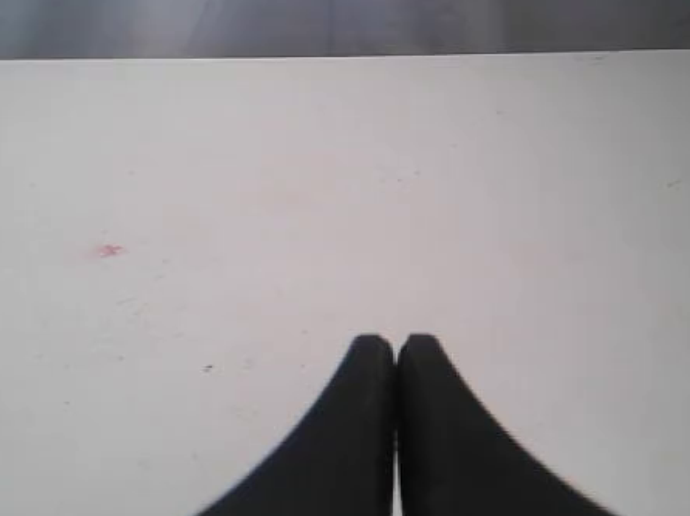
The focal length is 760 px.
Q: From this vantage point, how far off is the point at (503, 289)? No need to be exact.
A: 0.41 meters.
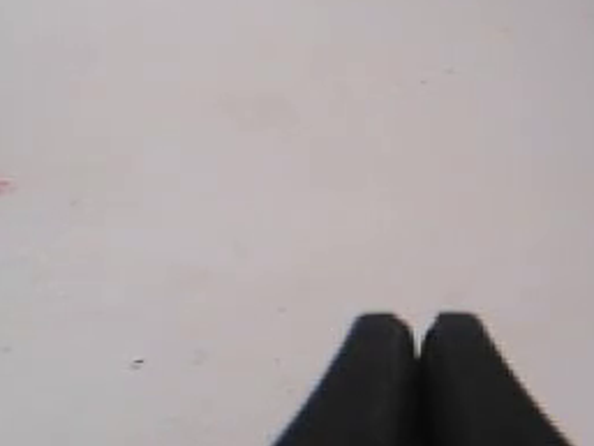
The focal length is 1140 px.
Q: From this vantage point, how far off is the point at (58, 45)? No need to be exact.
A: 0.56 meters.
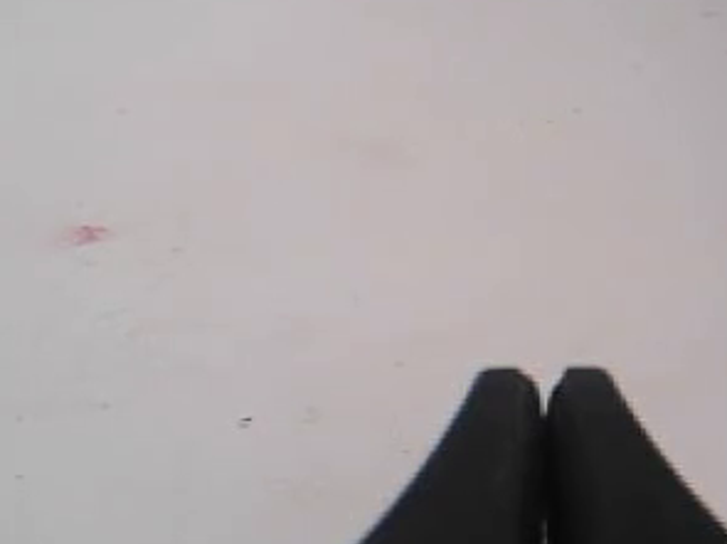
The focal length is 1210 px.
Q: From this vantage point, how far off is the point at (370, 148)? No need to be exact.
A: 0.50 meters.
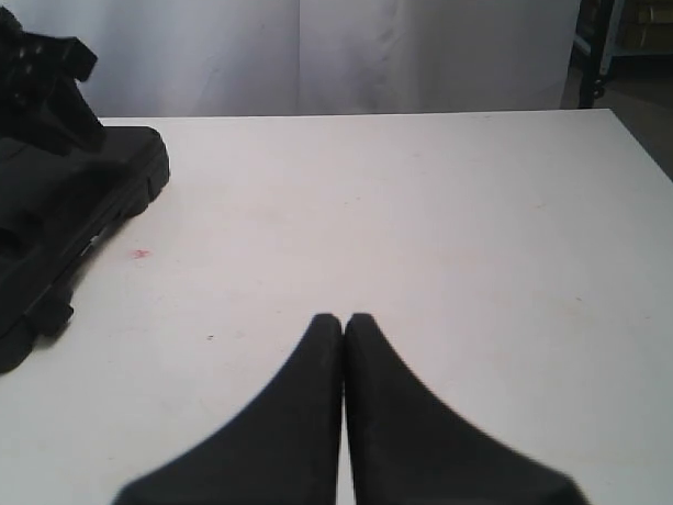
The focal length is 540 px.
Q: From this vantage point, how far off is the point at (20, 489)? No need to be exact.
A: 0.29 meters.
